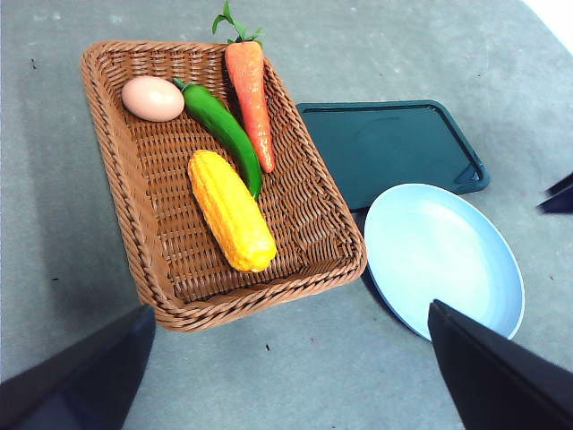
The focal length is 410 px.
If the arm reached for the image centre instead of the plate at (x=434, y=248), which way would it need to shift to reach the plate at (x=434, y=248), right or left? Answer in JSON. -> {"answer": "right"}
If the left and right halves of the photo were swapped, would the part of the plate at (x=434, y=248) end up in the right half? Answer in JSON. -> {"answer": "no"}
